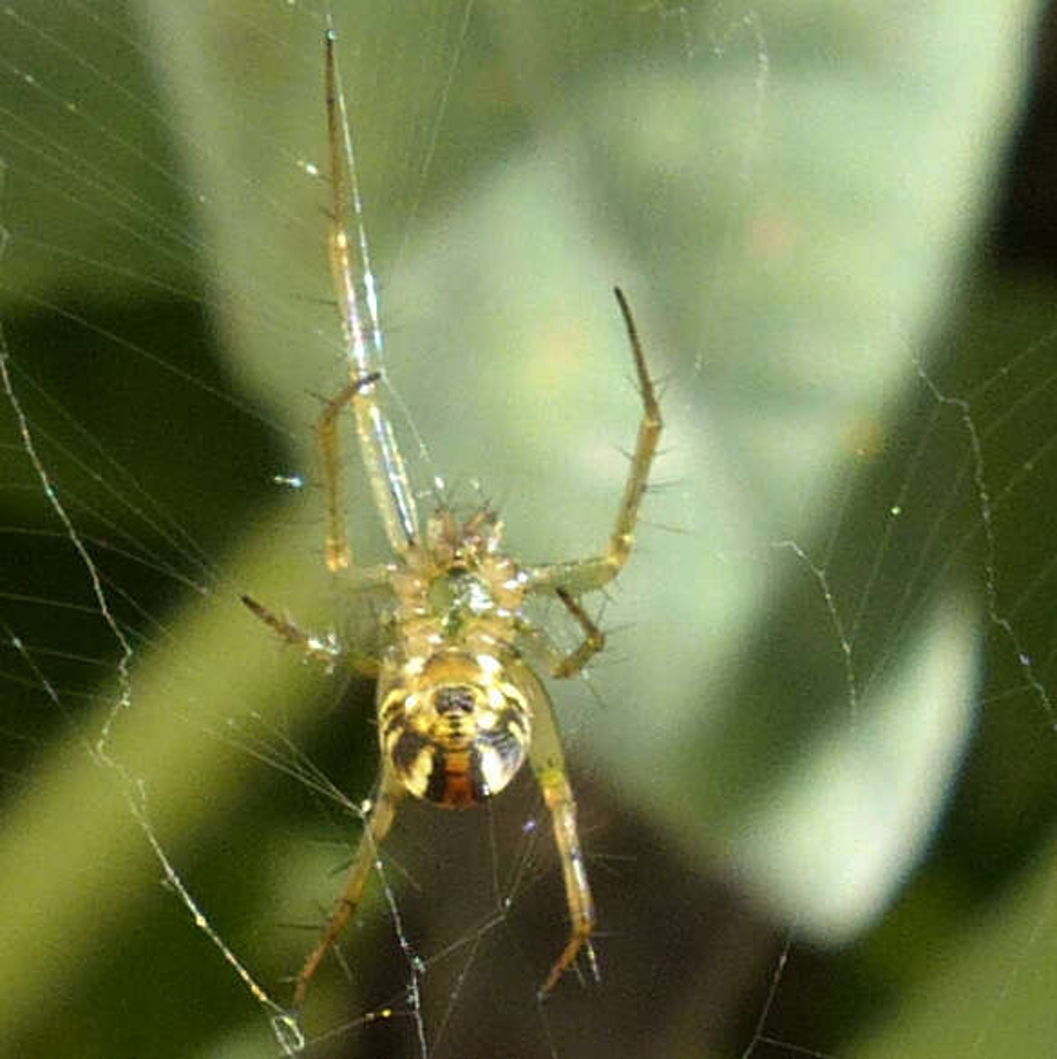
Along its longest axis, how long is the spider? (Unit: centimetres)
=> About 2.2 cm.
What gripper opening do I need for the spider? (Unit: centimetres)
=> About 0.8 cm.
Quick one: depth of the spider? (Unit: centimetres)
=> About 6.0 cm.
